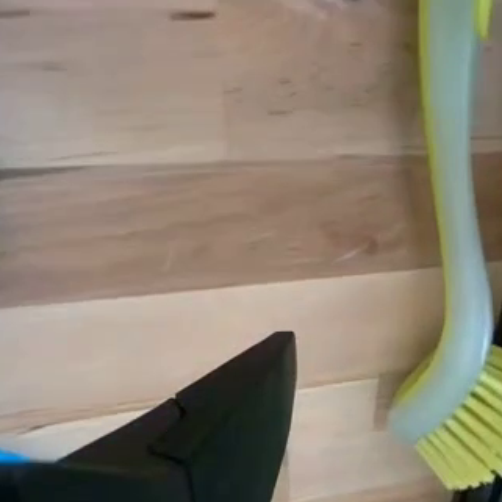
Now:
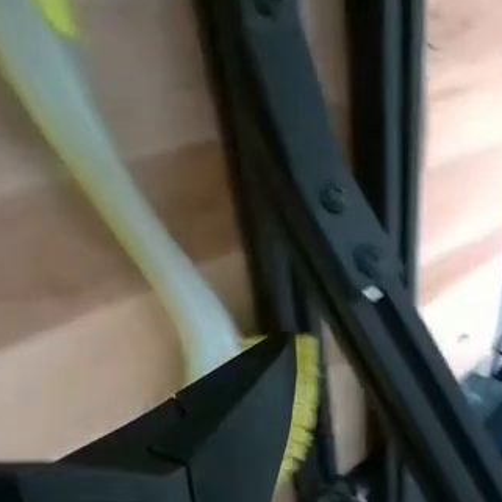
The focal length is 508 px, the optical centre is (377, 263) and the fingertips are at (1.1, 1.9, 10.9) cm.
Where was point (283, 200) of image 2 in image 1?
out of view
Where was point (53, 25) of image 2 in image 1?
[477, 26]
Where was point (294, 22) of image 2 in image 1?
out of view
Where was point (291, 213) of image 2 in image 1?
out of view
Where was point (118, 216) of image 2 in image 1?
[445, 197]
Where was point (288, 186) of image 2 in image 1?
out of view
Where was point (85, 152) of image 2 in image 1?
[445, 138]
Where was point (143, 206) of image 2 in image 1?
[468, 194]
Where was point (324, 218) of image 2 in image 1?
out of view
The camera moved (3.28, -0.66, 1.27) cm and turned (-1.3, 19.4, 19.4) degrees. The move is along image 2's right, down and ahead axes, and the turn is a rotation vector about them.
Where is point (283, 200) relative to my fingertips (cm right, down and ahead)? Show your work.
Same point in image 1: out of view, so can't triangulate
Estimated depth ~ 15.8 cm
Right of the camera = (x - centre x) * depth / focal length = (283 - 377) * 15.8 / 508 = -2.9 cm
Down from the camera = (y - centre y) * depth / focal length = (200 - 263) * 15.8 / 508 = -2.0 cm
From the fingertips = (right, down, depth) - fingertips = (-2.9, -2.0, 15.8) - (1.1, 1.9, 10.9) = (-4.0, -3.9, 4.9) cm
Is that point where the fingertips would close? no
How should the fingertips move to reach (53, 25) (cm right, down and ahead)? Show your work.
Same point in image 1: (477, 26)
Lens distortion: small
With the camera's turn undone = (477, 26) rotated by (1.3, -19.4, -19.4) degrees = (217, 17)
Disparity in x = 217 - 53 = 164 px
Pixels from centre = 217 - 377 = -160 px
Depth = (focal length * move right - pixels from centre * move ahead) / disparity = (508 * 3.28 - (-160) * 1.27) / 164 = (1666.24 - (-203.2)) / 164 = 1869.44 / 164 = 11.4 cm
Right of the camera = (x - centre x) * depth / focal length = (53 - 377) * 11.4 / 508 = -7.3 cm
Down from the camera = (y - centre y) * depth / focal length = (25 - 263) * 11.4 / 508 = -5.3 cm
From the fingertips = (right, down, depth) - fingertips = (-7.3, -5.3, 11.4) - (1.1, 1.9, 10.9) = (-8.4, -7.2, 0.5) cm
Is that point where the fingertips would close? no
